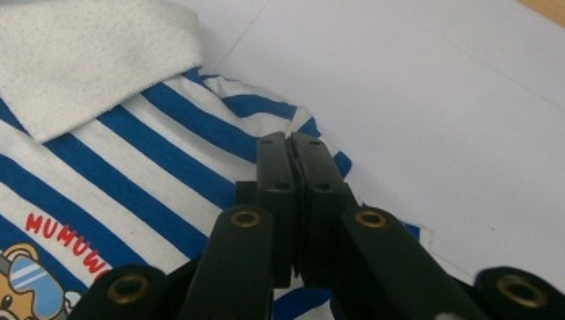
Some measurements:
(1) Q: distance between the spot at pixel column 28, row 128 and the spot at pixel column 211, row 157?
Options: 2.8 inches | 1.3 inches | 0.6 inches | 5.9 inches
Solution: 2.8 inches
(2) Which lies at a shorter distance from the camera: the spot at pixel column 456, row 5 or the spot at pixel column 105, row 41?
Options: the spot at pixel column 456, row 5 | the spot at pixel column 105, row 41
Solution: the spot at pixel column 105, row 41
(3) dist the spot at pixel column 427, row 17 to the spot at pixel column 456, row 5?
Solution: 0.8 inches.
